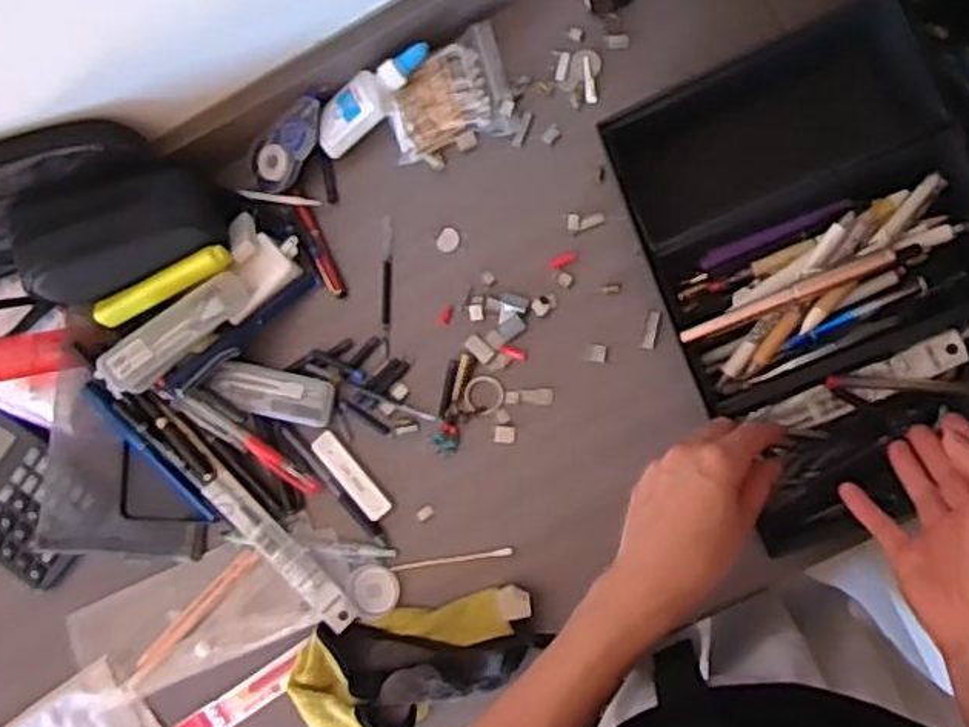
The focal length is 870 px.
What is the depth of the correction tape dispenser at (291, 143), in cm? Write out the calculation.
Endpoints: (315, 95), (261, 189)
Physical size ≈ 8.4 cm
Size in pixels = √((315 - 261)² + (189 - 95)²) = 108 px
Distance = focal length · physical size / size in pixels = 870 · 8.4 / 108 = 67.7 cm
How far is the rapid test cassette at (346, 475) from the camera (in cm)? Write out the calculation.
Endpoints: (318, 436), (384, 515)
Physical size ≈ 8.0 cm
Size in pixels = √((384 - 318)² + (515 - 436)²) = 103 px
Distance = focal length · physical size / size in pixels = 870 · 8.0 / 103 = 67.6 cm
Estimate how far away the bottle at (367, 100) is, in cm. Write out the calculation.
Endpoints: (318, 144), (428, 44)
Physical size ≈ 11.4 cm
Size in pixels = √((428 - 318)² + (144 - 44)²) = 149 px
Distance = focal length · physical size / size in pixels = 870 · 11.4 / 149 = 66.6 cm
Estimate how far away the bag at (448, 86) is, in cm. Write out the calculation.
Endpoints: (389, 123), (510, 83)
Physical size ≈ 9.8 cm
Size in pixels = √((510 - 389)² + (123 - 83)²) = 127 px
Distance = focal length · physical size / size in pixels = 870 · 9.8 / 127 = 67.1 cm
